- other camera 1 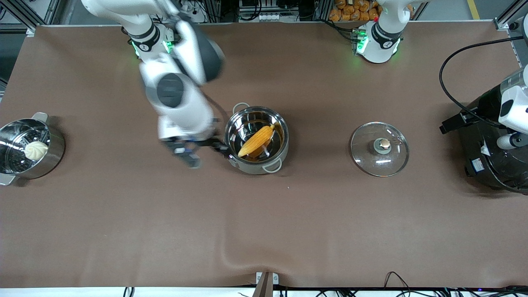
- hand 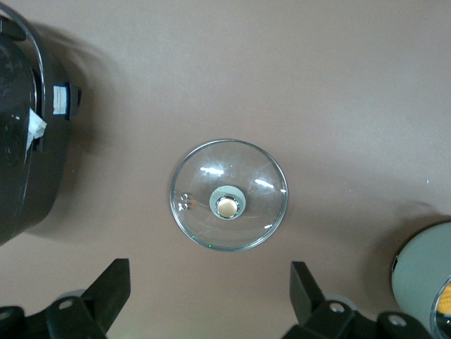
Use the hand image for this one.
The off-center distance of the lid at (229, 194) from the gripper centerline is 13 mm right.
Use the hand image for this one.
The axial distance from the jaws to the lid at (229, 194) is 360 mm.
